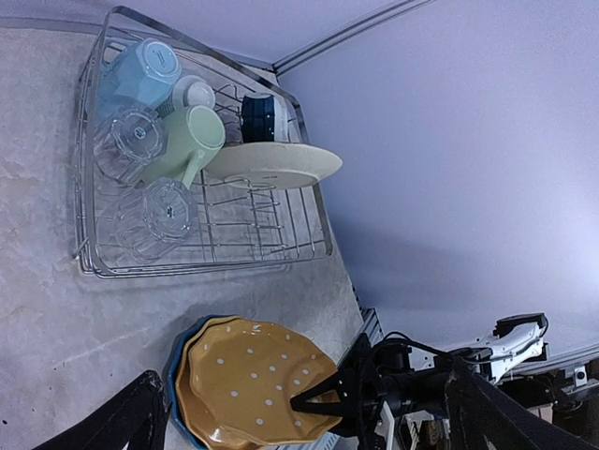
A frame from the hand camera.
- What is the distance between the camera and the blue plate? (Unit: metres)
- Approx. 0.343 metres.
